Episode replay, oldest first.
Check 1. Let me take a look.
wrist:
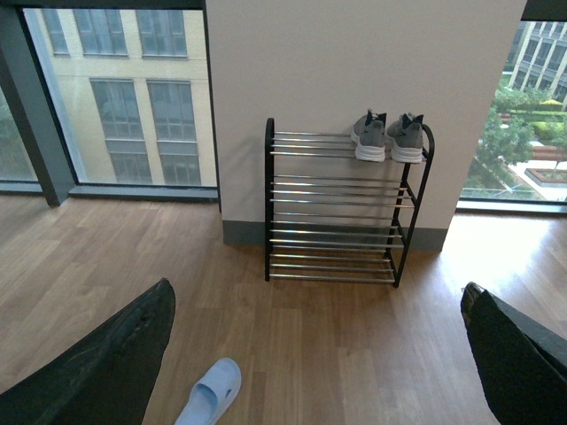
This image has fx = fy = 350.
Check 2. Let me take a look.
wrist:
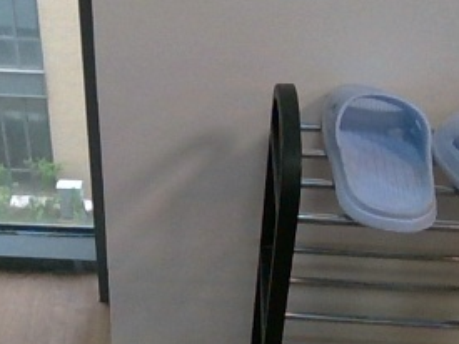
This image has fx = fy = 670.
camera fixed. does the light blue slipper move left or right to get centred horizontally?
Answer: Left.
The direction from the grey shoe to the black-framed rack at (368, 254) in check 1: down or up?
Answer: Down.
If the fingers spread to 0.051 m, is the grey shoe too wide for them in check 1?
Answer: Yes.
